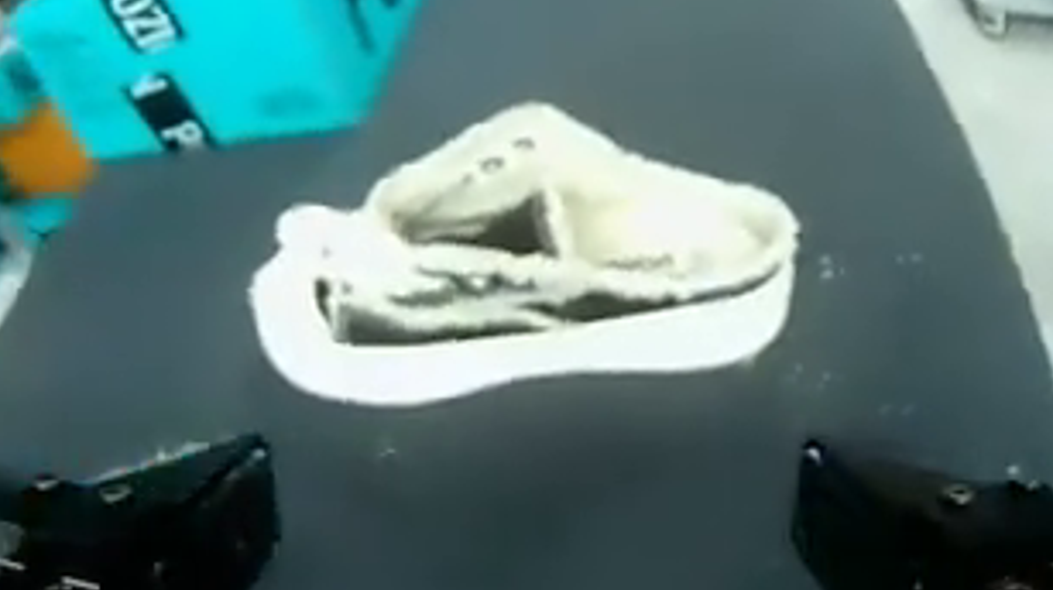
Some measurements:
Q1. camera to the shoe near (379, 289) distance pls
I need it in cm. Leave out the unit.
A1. 31.0

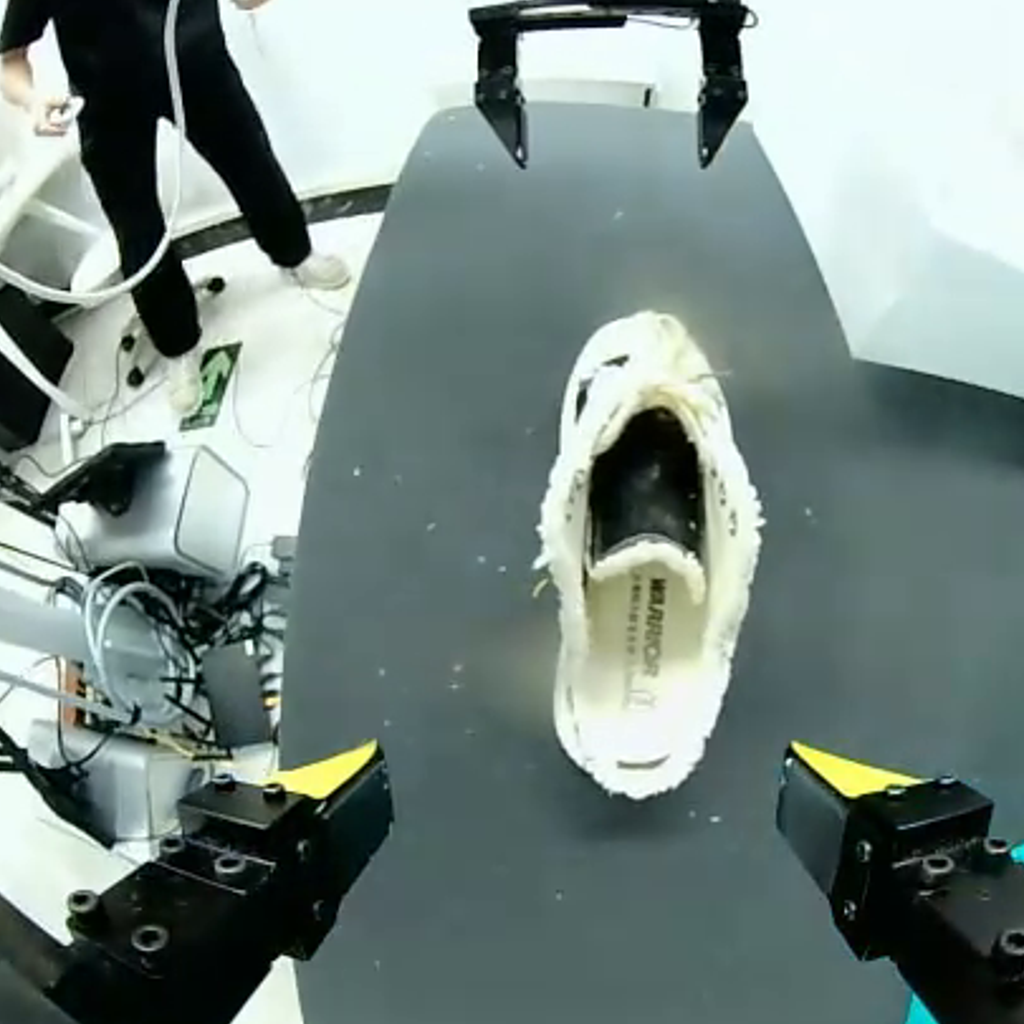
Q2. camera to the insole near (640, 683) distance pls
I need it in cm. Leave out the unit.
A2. 25.7

